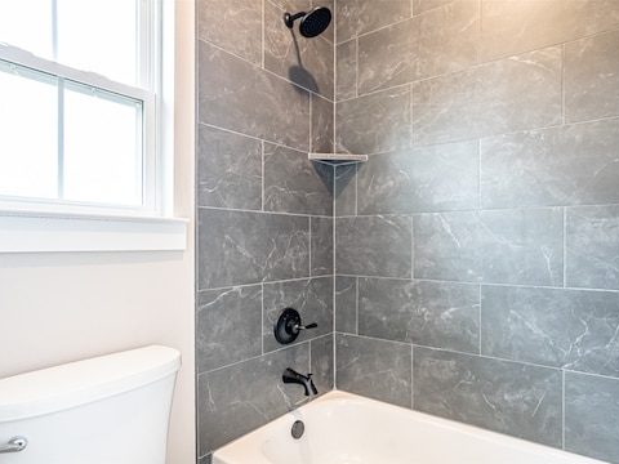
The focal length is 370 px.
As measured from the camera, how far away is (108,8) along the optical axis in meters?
1.29

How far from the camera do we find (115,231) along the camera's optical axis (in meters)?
1.17

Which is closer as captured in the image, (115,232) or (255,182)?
(115,232)

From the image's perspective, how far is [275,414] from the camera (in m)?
1.69

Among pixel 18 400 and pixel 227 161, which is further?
pixel 227 161

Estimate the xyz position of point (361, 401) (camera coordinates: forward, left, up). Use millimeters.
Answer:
(1852, -270, -857)

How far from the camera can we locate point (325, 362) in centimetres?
196

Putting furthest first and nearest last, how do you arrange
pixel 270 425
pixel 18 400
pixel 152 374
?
1. pixel 270 425
2. pixel 152 374
3. pixel 18 400

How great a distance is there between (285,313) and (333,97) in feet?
3.82

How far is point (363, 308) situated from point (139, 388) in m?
1.12

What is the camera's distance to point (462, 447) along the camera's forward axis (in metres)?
1.52

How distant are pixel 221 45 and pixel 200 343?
1136mm

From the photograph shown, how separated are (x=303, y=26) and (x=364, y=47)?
1.24ft

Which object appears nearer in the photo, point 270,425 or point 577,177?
point 577,177

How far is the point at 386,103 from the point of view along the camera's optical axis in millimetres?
1813

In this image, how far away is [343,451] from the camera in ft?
5.91

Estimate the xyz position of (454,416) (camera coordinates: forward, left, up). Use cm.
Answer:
(160, -65, -83)

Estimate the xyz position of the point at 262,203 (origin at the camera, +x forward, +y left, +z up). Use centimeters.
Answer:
(163, 20, 13)

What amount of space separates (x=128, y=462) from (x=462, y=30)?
1971 millimetres

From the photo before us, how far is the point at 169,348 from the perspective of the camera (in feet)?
4.02

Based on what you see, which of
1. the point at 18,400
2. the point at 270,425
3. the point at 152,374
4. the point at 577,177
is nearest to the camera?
the point at 18,400

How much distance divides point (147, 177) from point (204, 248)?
312 millimetres

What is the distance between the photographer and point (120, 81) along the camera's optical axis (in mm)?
1311
